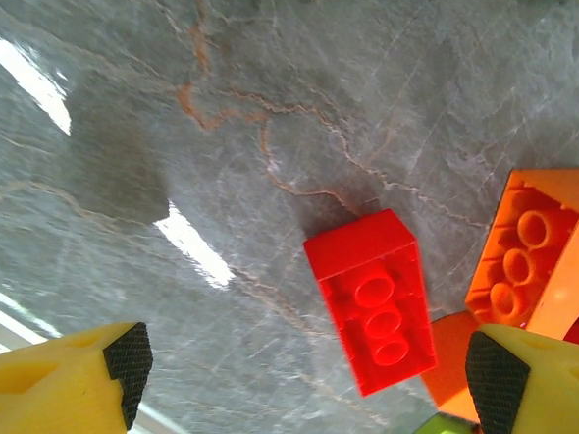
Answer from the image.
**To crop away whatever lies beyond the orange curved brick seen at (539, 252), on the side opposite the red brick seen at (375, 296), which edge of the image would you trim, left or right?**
right

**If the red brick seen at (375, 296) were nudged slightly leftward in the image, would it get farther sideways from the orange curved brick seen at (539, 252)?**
yes

